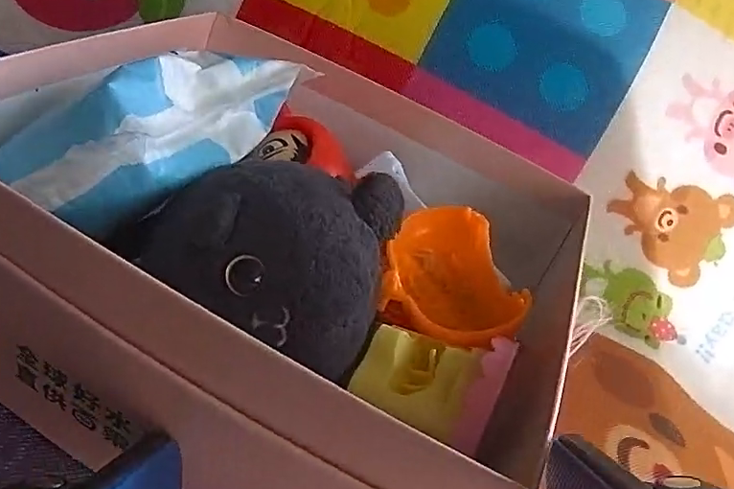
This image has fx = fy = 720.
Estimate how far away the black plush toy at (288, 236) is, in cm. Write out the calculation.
Real size: about 5.8 cm
Opposite edges: (193, 181), (377, 289)
Apparent size = sqrt((377 - 193)^2 + (289 - 181)^2) = 213 px
Depth = focal length * real size / apparent size = 720 * 5.8 / 213 = 19.6 cm
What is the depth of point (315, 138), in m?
0.265
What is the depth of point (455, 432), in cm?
17.9
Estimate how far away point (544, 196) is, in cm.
28.1
